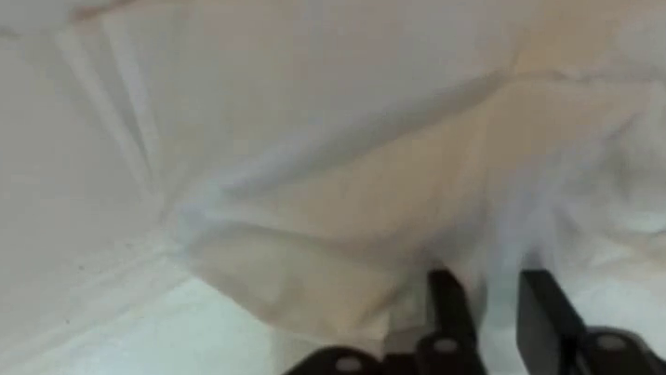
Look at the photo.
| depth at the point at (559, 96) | 16 cm |
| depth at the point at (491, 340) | 19 cm |
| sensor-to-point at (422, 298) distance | 18 cm |
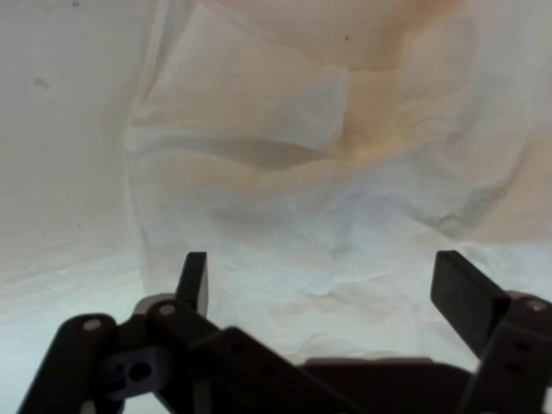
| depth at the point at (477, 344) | 14 cm |
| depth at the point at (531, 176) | 20 cm |
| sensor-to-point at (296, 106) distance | 17 cm |
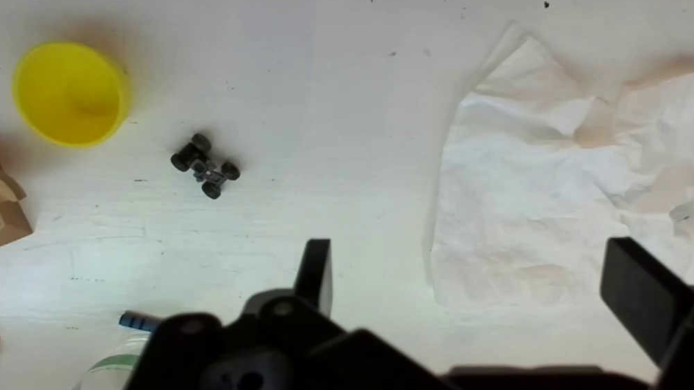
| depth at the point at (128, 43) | 32 cm |
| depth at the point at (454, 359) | 40 cm |
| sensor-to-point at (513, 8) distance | 32 cm |
